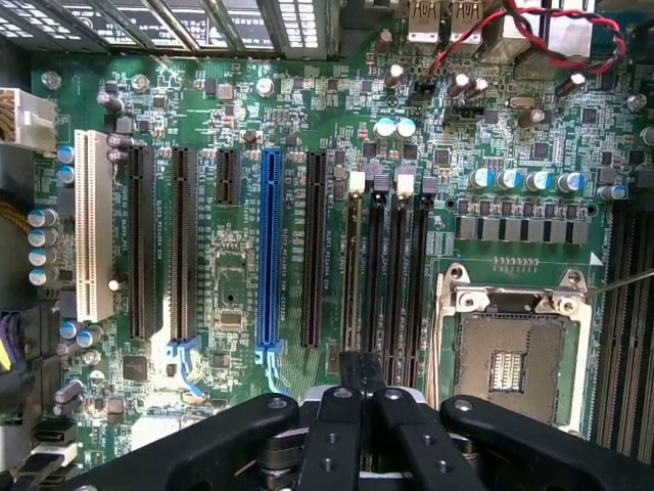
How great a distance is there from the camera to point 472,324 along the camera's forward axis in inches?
7.51

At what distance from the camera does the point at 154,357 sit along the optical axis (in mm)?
196

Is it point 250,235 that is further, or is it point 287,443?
point 250,235

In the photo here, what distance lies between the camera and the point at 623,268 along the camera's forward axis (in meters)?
0.186

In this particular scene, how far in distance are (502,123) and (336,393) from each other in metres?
0.144

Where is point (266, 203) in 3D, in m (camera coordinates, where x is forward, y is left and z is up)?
(0.180, 0.027, 0.021)

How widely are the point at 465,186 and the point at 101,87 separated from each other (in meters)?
0.174

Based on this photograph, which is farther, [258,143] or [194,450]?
[258,143]

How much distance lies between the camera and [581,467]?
0.076 meters

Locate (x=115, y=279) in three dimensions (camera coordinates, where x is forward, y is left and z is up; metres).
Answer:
(0.183, 0.096, -0.013)

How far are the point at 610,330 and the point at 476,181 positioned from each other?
0.096m

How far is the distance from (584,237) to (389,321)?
9.6 cm

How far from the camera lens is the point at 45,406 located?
0.616 feet

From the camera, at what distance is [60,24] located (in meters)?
0.157

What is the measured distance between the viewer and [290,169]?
0.613 feet

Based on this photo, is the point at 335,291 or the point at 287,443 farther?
the point at 335,291

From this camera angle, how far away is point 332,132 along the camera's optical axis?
7.28 inches

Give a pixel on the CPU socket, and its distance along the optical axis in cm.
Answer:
(507, 353), 19.2 cm
